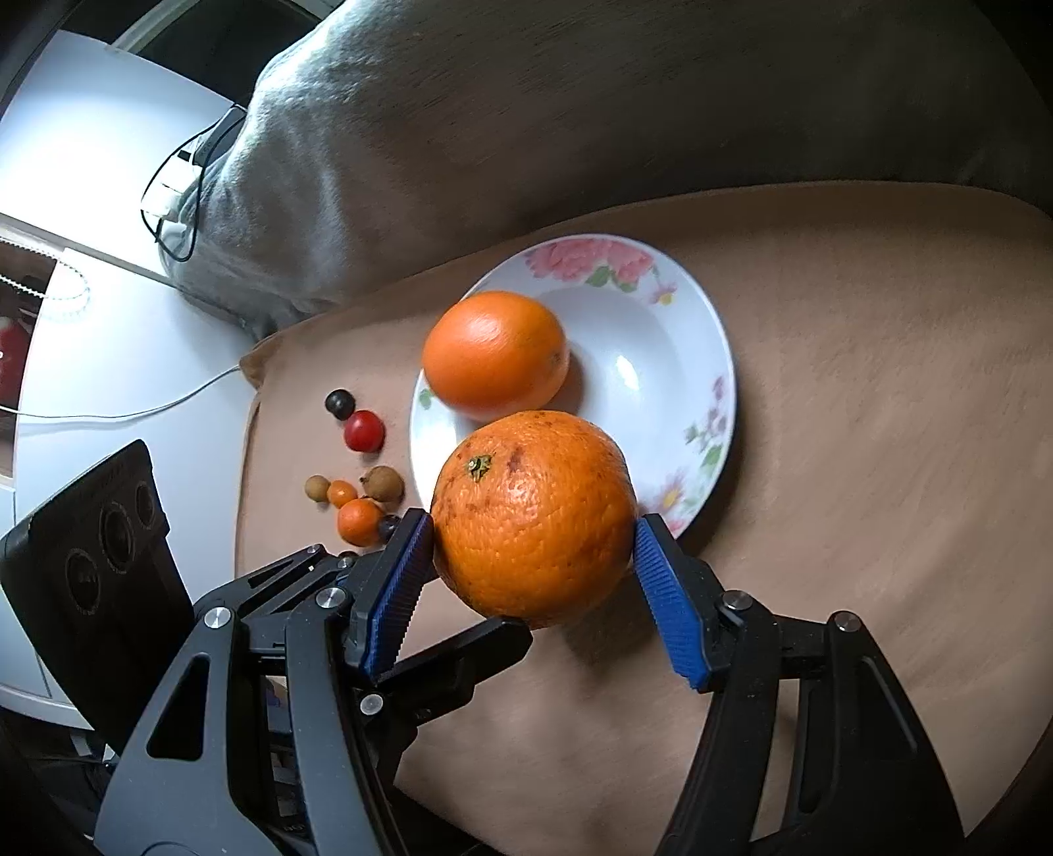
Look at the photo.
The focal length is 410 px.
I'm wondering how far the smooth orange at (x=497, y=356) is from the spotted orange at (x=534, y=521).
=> ~8.9 cm
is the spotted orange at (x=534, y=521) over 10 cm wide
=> no
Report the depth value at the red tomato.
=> ~28.8 cm
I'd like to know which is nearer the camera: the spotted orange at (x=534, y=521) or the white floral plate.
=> the spotted orange
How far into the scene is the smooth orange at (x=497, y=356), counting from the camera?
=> ~17.4 cm
